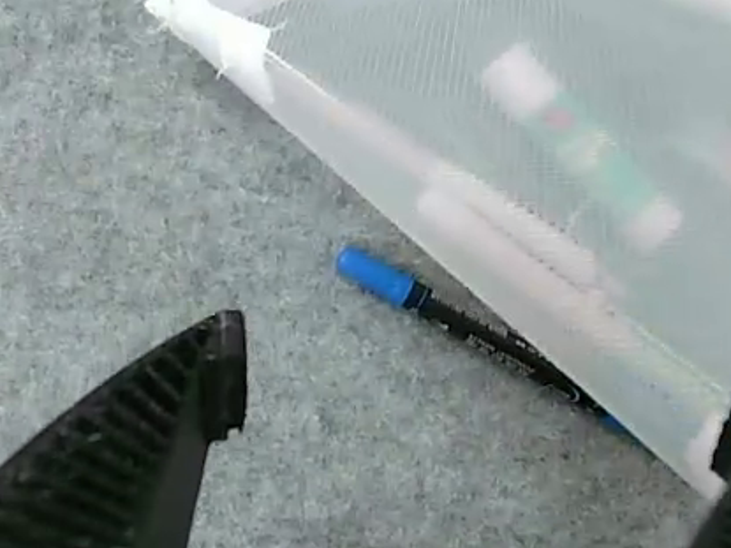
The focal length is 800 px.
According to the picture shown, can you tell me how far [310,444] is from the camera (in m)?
0.261

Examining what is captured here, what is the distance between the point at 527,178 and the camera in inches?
9.60

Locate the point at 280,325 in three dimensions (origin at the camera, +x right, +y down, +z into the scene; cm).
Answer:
(-2.8, 1.7, 26.3)

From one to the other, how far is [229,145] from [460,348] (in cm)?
10.2

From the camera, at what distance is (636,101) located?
0.814 feet

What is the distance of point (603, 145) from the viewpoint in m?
0.249

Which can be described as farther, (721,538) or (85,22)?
(85,22)

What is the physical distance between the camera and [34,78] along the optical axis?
0.255 meters

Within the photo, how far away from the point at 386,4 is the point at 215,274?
10.2 centimetres

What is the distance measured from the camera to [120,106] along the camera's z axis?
0.851ft

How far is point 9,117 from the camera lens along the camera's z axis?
0.828 ft

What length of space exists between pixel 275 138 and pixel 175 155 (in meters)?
0.035

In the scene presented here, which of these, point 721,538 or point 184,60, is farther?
point 184,60

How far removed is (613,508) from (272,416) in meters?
0.115

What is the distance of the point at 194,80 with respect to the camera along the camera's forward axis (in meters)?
0.265

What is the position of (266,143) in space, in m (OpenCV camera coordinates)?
(-0.033, -0.044, 0.267)

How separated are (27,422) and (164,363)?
0.153m

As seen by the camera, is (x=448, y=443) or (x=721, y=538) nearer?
(x=721, y=538)

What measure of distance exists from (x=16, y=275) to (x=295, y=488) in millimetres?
112

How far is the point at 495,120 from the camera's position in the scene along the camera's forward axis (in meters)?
0.242

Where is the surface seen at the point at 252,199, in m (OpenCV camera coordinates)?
(-0.038, -0.025, 0.265)
